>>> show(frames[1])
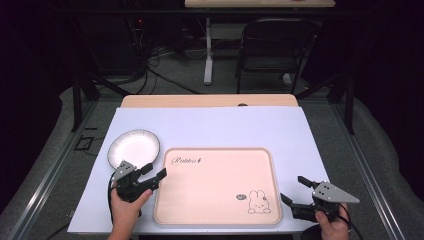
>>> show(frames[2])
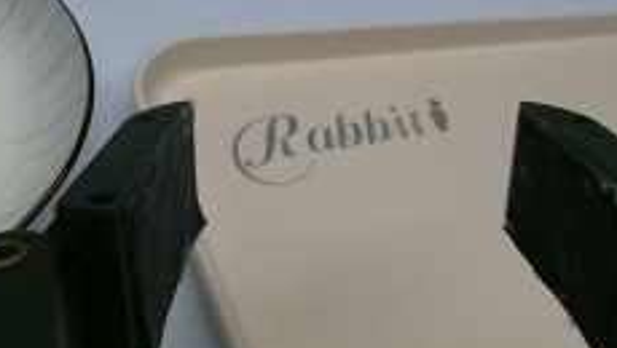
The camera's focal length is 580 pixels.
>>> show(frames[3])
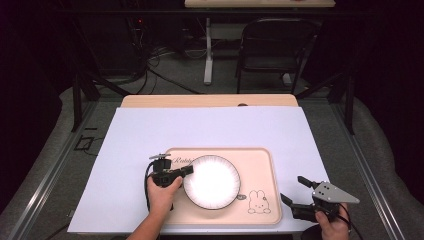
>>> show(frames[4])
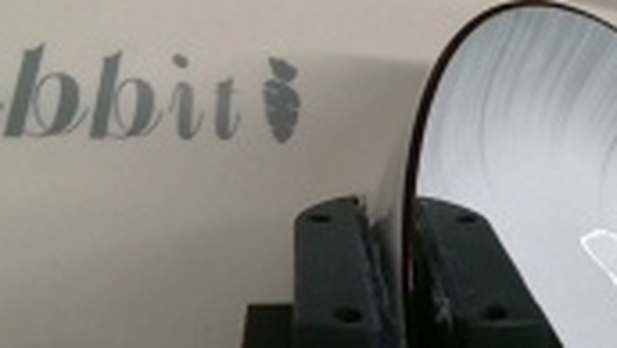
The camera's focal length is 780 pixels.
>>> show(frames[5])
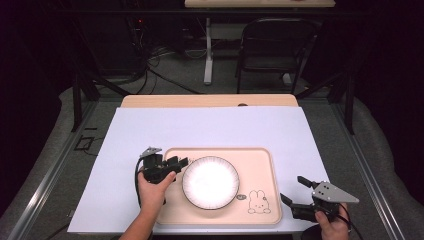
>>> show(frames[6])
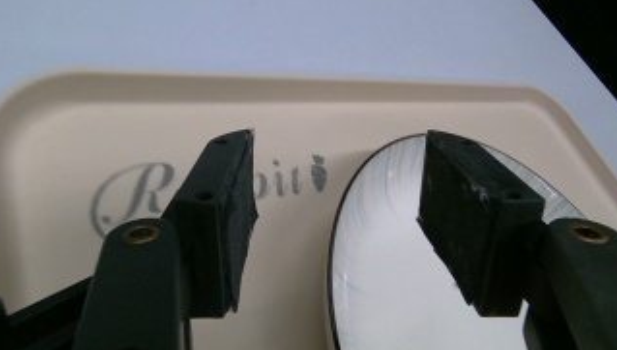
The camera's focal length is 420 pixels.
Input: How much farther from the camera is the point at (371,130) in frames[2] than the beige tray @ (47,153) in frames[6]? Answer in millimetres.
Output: 87 mm
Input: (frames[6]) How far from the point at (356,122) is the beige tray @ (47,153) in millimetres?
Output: 142 mm
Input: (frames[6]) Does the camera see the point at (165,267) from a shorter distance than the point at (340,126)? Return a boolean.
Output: true
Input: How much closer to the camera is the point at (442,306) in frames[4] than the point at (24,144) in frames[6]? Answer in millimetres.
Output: 52 mm
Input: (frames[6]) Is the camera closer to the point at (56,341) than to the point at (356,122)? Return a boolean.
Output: true
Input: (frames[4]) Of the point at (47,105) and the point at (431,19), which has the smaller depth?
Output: the point at (47,105)
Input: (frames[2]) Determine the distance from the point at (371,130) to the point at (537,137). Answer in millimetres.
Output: 130 mm
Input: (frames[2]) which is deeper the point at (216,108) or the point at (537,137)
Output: the point at (216,108)
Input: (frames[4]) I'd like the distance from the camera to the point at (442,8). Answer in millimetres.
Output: 202 mm
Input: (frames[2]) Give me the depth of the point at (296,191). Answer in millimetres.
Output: 194 mm
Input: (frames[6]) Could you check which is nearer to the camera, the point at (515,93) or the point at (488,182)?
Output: the point at (488,182)
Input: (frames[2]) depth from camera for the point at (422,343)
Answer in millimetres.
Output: 169 mm
